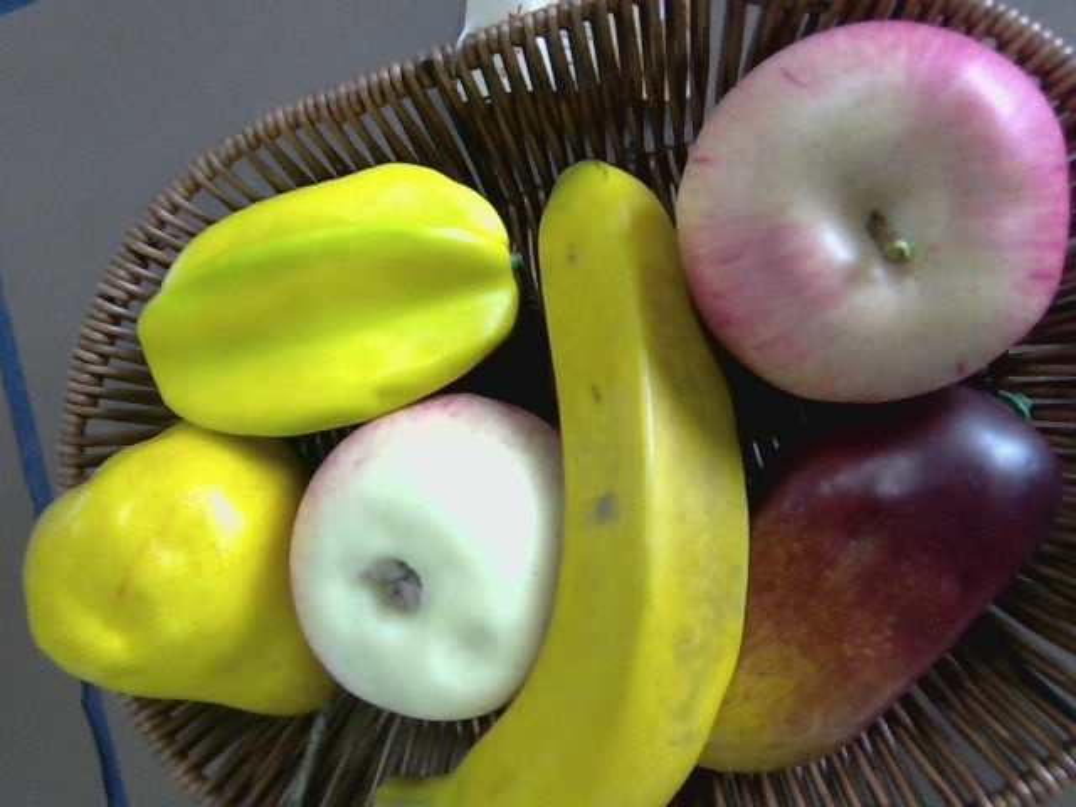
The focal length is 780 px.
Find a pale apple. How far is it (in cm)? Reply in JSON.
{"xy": [429, 582], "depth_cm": 17.4}
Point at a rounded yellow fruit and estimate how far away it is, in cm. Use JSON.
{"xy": [168, 570], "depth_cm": 18.2}
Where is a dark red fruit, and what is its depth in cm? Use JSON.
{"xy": [890, 570], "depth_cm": 17.3}
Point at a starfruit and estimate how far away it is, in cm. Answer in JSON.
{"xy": [327, 295], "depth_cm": 18.6}
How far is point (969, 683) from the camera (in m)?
0.204
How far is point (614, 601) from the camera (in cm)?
16.1
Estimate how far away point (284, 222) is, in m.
0.198
